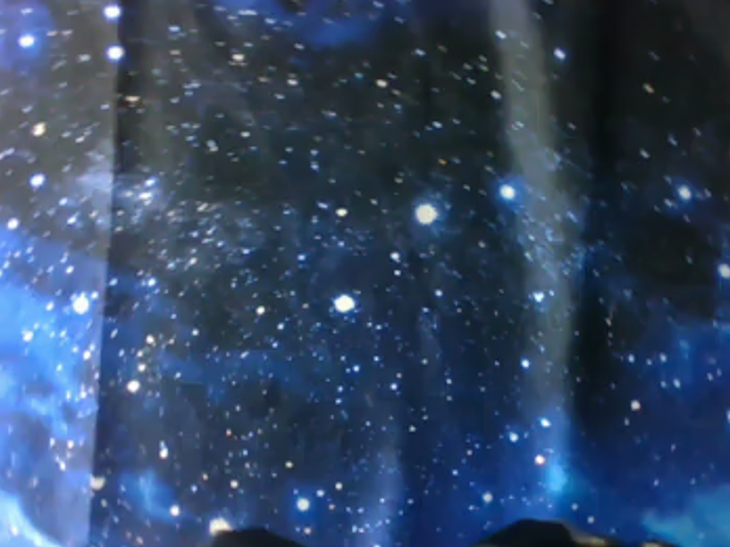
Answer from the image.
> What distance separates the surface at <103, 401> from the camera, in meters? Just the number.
0.426
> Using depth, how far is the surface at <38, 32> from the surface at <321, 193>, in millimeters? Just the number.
144
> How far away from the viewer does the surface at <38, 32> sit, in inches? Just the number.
16.8
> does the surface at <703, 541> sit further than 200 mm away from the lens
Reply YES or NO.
YES.
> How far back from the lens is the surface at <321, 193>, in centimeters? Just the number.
42.4
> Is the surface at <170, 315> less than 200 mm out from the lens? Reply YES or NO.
NO.
